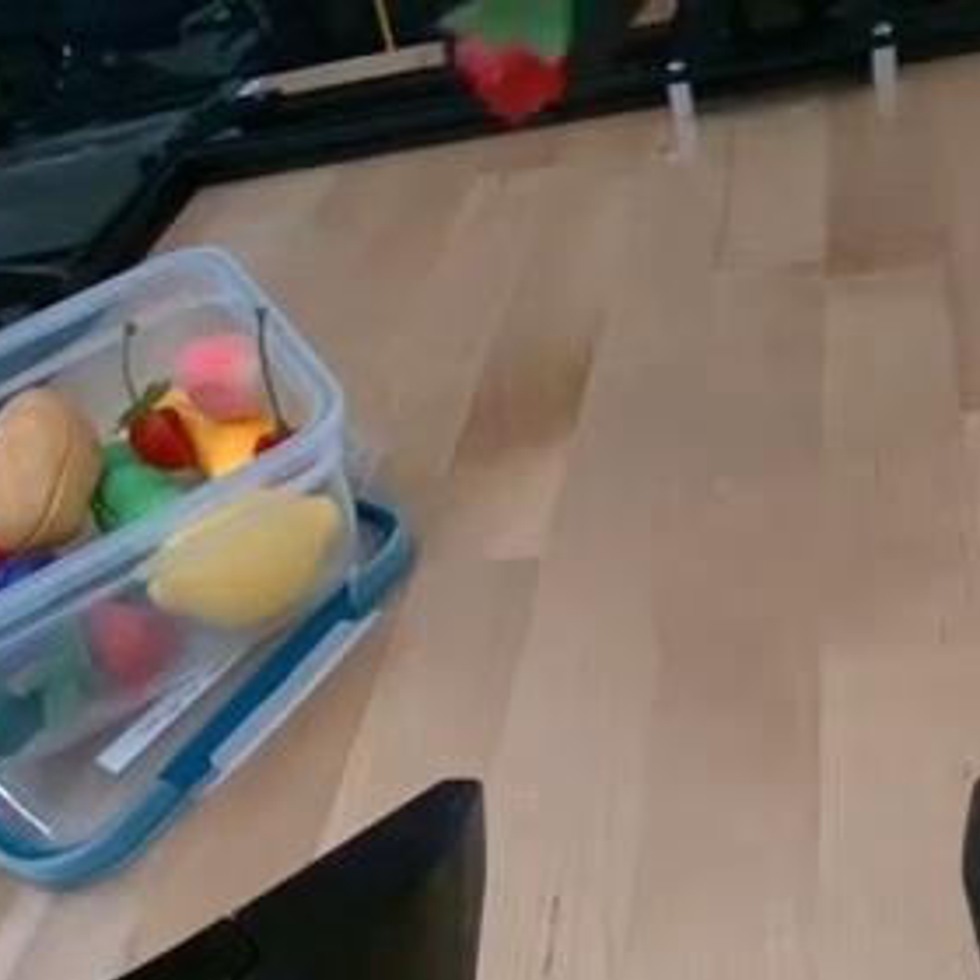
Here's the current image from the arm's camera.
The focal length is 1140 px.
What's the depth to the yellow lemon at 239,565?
34.0 cm
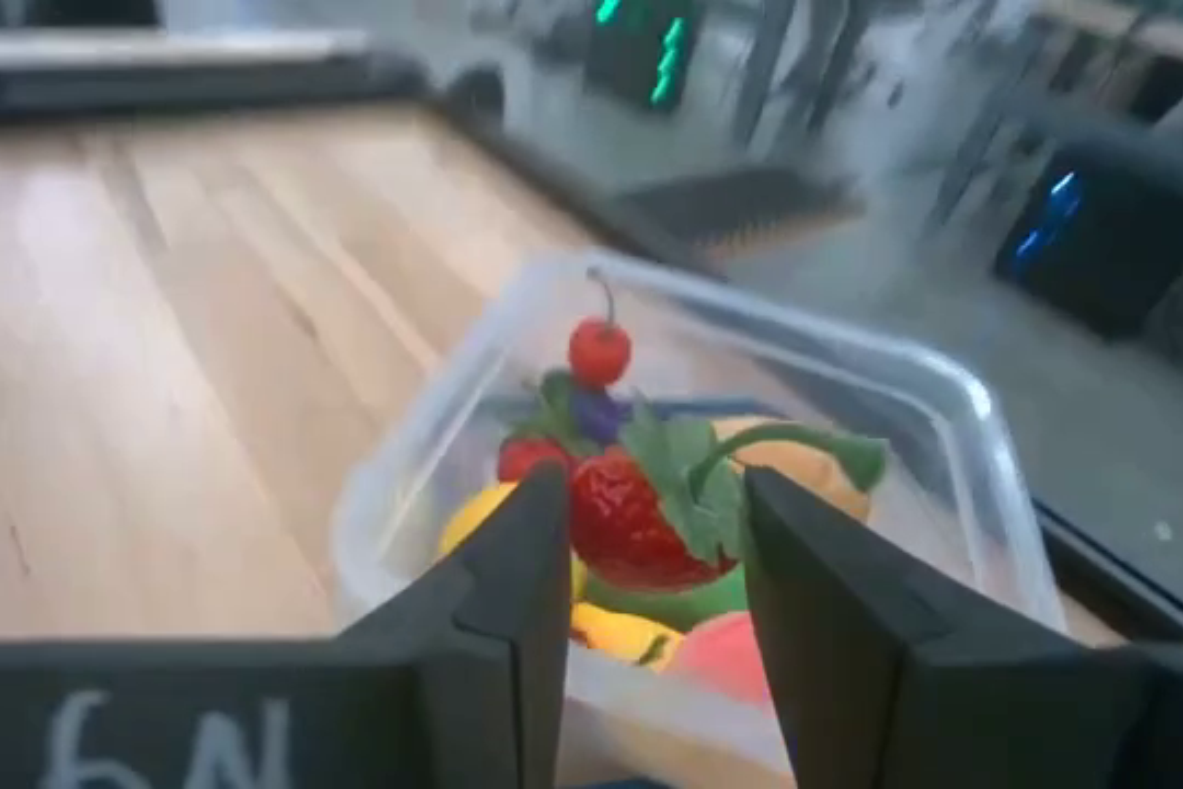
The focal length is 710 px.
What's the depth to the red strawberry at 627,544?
10.0 cm
